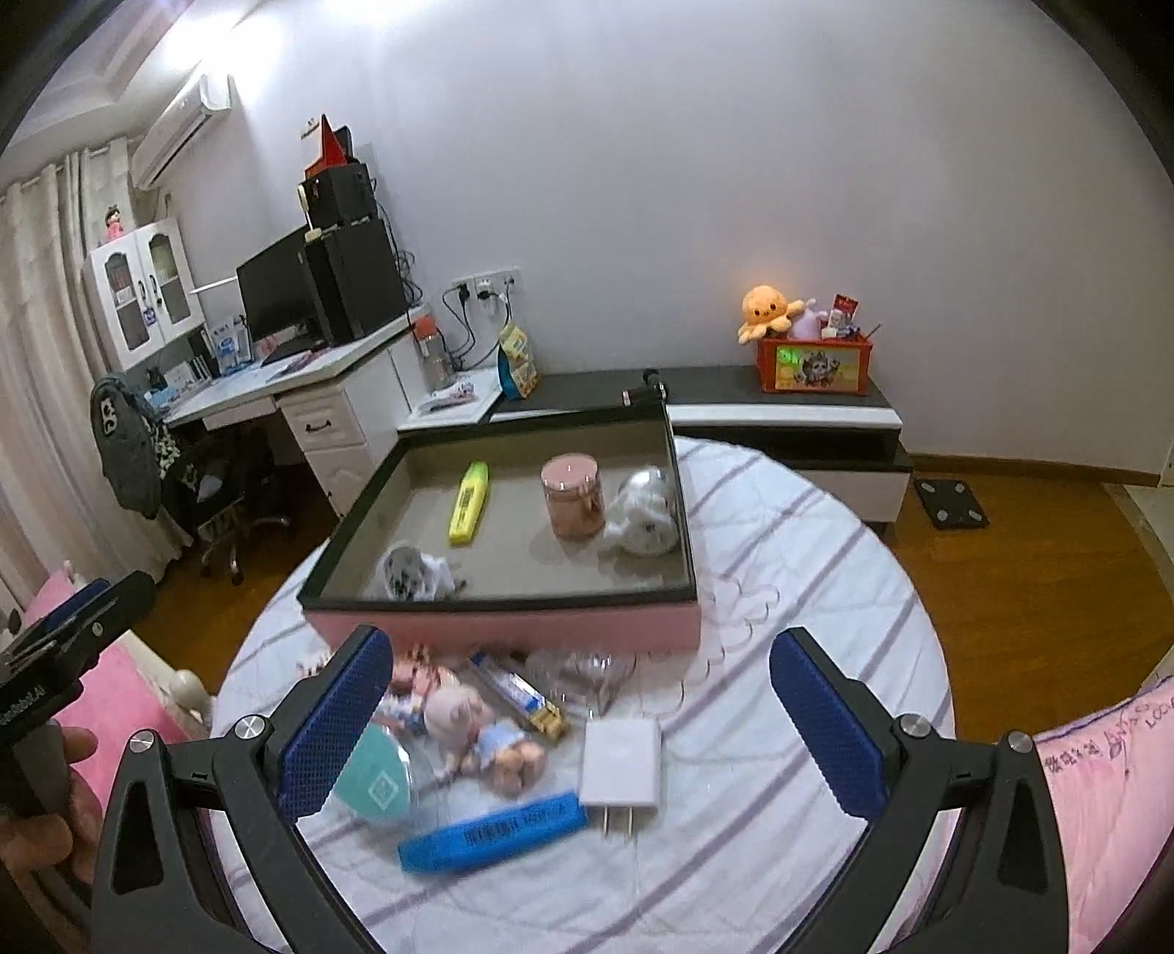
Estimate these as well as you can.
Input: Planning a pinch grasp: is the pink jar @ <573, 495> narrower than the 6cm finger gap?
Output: yes
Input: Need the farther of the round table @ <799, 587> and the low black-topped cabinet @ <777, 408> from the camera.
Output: the low black-topped cabinet
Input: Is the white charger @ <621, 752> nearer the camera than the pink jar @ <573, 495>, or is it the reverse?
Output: the white charger
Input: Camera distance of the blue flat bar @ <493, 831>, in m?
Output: 0.180m
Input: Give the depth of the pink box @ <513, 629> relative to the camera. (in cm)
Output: 26.2cm
